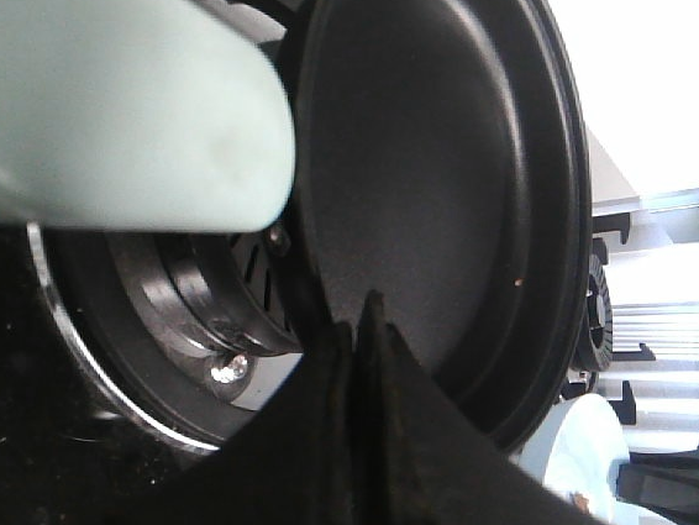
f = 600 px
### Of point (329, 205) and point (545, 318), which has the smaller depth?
point (329, 205)

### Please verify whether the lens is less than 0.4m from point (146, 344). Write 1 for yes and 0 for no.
1

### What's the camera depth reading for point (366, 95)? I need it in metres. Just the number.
0.186

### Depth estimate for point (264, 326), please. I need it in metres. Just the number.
0.190

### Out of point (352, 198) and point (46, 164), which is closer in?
point (46, 164)

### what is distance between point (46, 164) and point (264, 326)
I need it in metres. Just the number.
0.112

